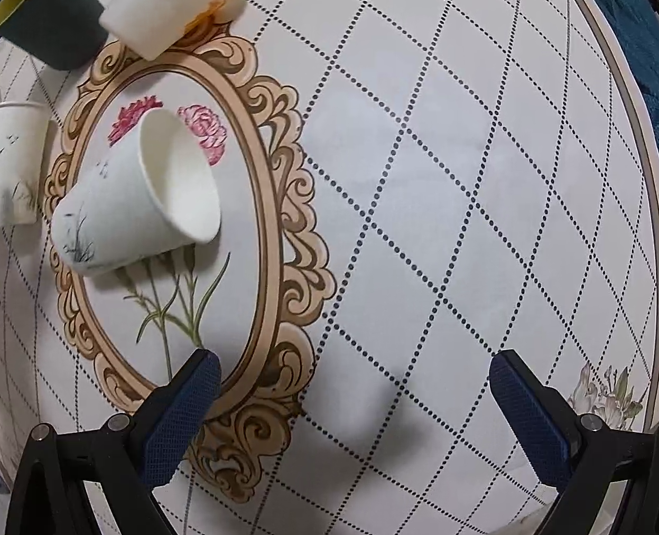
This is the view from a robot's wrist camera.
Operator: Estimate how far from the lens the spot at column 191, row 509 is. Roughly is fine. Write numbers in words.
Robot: twenty centimetres
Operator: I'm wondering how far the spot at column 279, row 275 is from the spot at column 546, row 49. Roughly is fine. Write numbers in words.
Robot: twenty-eight centimetres
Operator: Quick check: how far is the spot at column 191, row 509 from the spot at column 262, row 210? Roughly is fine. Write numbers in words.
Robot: twenty-five centimetres
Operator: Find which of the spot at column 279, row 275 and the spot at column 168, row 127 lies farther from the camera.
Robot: the spot at column 279, row 275
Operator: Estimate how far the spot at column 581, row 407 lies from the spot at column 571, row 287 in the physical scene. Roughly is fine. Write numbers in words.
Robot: twelve centimetres
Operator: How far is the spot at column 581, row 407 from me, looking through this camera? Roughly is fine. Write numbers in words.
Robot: twenty centimetres
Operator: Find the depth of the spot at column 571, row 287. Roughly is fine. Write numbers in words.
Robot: twenty centimetres
